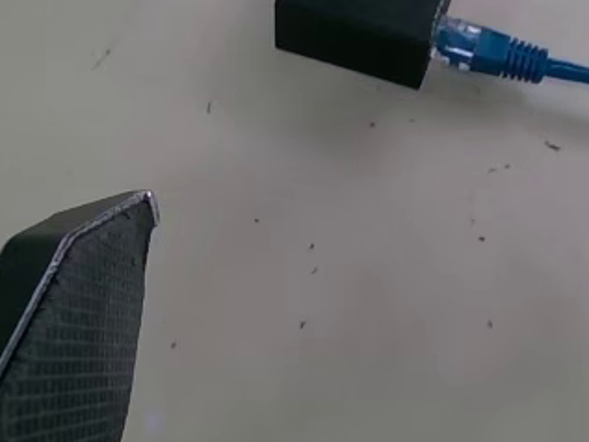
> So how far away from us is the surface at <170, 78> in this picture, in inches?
7.6 inches
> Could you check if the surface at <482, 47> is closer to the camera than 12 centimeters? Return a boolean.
false
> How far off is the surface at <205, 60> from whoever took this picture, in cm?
19.6 centimeters
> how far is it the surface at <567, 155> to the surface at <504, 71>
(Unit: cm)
2.7 centimeters
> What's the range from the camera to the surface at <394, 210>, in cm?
17.2 centimeters
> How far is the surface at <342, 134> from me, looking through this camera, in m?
0.184 meters
